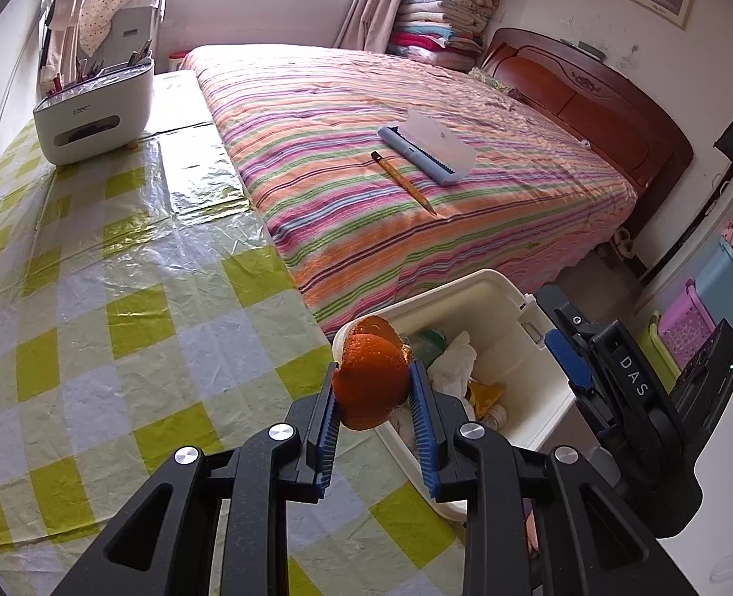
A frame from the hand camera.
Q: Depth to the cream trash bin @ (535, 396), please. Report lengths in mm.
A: About 309 mm.
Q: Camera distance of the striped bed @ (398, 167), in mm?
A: The striped bed @ (398, 167) sits about 412 mm away.
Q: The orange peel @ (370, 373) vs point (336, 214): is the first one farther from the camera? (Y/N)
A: N
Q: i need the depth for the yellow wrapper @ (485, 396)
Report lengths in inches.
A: Close to 13.8 in.
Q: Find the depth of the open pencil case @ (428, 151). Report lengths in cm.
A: 44.7 cm from the camera.
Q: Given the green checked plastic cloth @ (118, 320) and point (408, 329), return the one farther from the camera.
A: My answer is point (408, 329).
